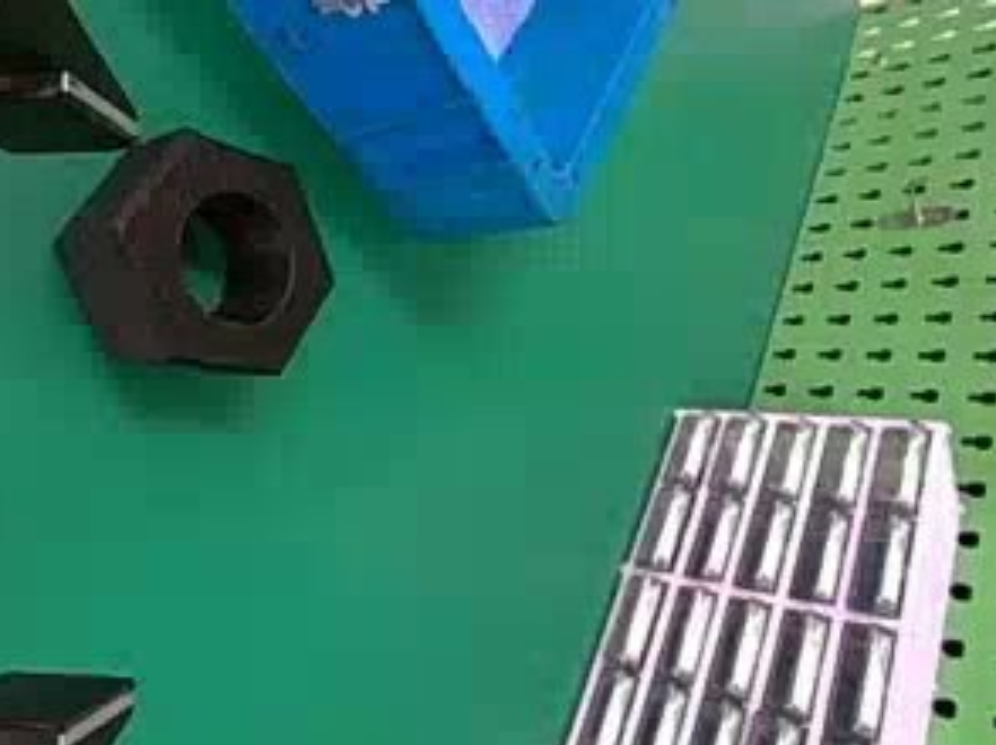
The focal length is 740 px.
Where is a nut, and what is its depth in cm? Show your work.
Location: (181, 177)
Opposite edges: (160, 360), (236, 150)
Span in pixels = sqrt((236 - 160)**2 + (360 - 150)**2) = 223 px
Actual span ~ 8.6 cm
Depth = focal length * actual span / span in pixels = 740 * 8.6 / 223 = 28.5 cm
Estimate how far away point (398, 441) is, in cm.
42.4
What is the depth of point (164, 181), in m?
0.255
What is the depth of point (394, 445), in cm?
42.2
